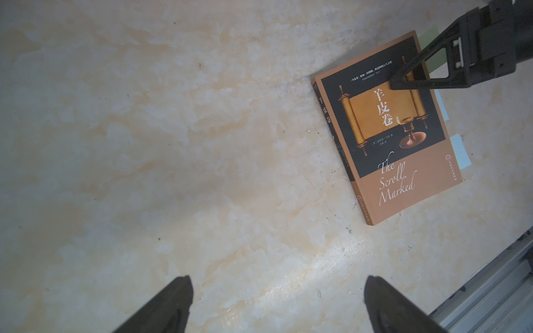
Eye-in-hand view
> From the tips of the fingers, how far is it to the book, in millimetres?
246 millimetres.
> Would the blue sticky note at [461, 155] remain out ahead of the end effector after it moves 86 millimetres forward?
Yes.
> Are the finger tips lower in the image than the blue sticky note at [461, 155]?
Yes.
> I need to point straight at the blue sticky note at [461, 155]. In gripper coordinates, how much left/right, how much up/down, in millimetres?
Right 306 millimetres, down 26 millimetres.
